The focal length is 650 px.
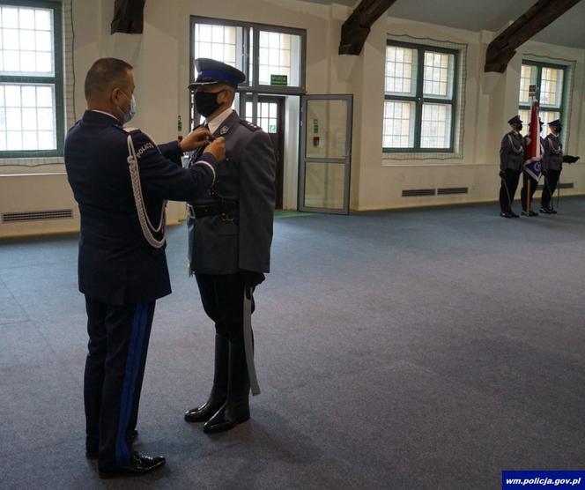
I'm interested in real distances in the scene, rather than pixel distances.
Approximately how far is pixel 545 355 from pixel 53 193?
5.65 m

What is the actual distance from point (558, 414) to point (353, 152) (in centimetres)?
731

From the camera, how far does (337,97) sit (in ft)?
29.8

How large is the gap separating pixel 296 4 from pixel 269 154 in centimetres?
725

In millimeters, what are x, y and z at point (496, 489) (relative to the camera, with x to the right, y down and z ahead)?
(693, 831, 2203)

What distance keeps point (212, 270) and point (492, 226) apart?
22.0ft

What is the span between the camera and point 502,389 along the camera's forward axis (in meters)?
3.08

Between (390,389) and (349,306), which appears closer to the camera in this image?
(390,389)

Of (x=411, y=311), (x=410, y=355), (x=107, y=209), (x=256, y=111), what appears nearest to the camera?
(x=107, y=209)

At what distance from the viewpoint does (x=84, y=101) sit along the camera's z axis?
7.57 meters

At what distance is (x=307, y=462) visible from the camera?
7.72 feet

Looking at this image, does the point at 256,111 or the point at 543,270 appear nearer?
the point at 543,270

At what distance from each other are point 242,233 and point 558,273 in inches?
163

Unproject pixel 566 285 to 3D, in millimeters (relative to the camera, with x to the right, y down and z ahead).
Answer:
(2203, 330, 5219)

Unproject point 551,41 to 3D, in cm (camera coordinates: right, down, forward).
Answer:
(488, -382, 1220)

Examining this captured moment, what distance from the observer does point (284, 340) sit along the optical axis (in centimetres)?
373

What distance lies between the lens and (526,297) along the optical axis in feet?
15.9

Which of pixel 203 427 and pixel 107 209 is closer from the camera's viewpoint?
pixel 107 209

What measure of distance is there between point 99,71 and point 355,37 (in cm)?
772

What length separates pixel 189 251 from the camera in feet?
8.14

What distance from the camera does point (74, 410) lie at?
2.75 m

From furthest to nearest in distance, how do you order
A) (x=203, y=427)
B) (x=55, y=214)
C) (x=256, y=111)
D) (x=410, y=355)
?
(x=256, y=111) → (x=55, y=214) → (x=410, y=355) → (x=203, y=427)

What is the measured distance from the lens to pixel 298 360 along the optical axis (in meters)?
3.42
